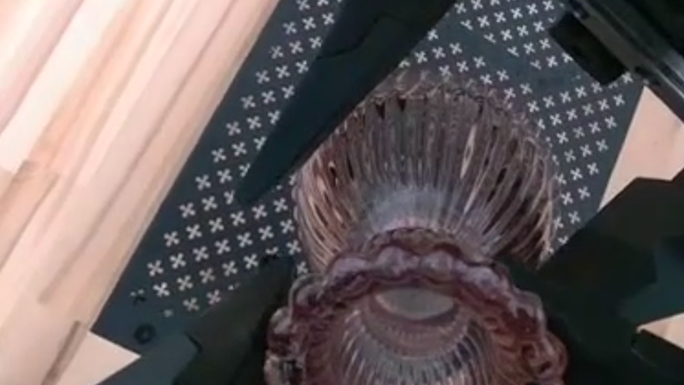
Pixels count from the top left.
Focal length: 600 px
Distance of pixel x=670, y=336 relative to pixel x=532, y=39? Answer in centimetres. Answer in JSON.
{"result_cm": 30.0}

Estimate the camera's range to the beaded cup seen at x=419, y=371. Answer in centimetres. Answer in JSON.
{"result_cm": 9.3}

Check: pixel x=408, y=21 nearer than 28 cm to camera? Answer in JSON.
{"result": true}

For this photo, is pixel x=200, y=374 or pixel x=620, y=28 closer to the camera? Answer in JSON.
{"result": "pixel x=200, y=374"}

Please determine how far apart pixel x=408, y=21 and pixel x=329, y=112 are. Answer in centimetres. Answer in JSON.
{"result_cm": 2.4}

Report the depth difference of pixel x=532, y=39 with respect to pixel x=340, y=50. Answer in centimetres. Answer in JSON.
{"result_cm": 23.4}

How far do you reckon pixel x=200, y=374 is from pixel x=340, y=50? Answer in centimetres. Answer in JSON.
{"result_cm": 7.5}

